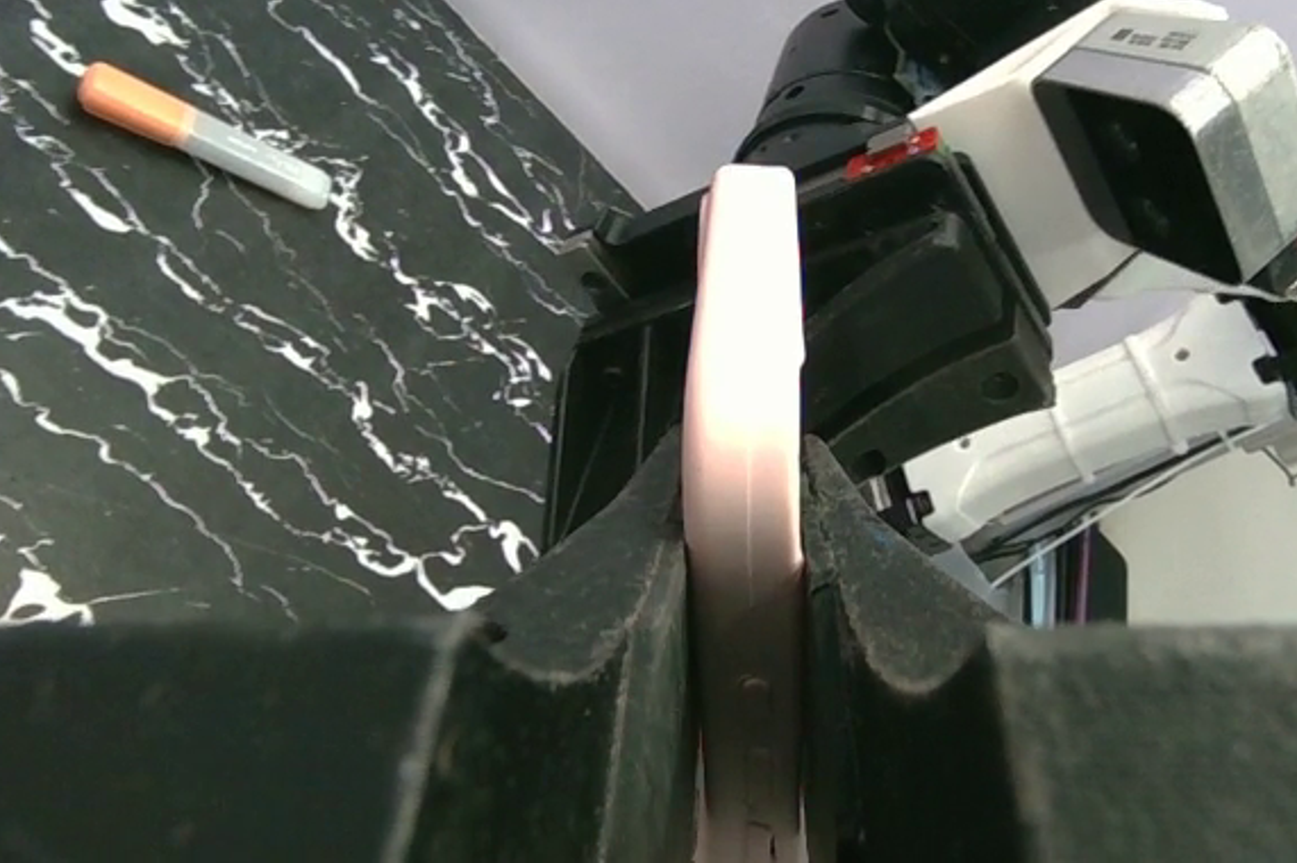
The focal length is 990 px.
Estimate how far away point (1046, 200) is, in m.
0.202
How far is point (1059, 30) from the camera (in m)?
0.193
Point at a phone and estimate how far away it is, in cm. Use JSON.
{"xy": [748, 328], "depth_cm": 11.3}
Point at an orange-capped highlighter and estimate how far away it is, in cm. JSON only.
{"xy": [119, 101], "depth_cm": 44.2}
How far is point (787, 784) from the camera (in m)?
0.107
